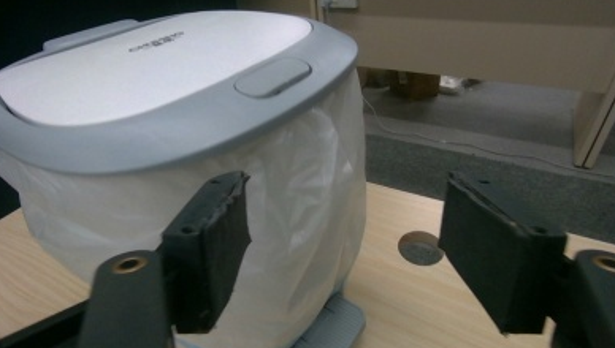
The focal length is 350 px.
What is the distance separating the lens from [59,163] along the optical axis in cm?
13.3

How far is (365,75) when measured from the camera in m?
2.044

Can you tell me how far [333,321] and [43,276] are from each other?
13.75 inches

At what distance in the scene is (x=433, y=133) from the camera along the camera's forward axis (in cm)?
165.7

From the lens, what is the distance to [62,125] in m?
0.139

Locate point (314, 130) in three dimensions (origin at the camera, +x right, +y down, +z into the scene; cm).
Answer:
(0.3, -2.1, 16.3)

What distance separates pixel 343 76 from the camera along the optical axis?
0.537 feet

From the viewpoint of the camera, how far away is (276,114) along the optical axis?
139 millimetres

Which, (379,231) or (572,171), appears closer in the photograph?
(379,231)

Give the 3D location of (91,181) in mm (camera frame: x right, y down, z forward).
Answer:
(-84, 3, 134)

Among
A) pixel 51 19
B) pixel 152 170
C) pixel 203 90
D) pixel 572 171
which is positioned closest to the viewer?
pixel 152 170

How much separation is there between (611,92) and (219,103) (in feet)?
4.972

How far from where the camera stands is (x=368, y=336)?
31.1cm

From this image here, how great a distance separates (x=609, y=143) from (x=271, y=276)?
6.040 feet

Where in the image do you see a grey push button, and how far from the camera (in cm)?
[273,76], 15.5 cm

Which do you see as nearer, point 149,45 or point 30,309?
point 149,45

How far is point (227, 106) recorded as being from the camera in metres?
0.141

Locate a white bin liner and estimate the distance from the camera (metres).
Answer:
[311,193], 0.178 metres

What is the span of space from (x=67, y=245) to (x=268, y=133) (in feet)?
0.392
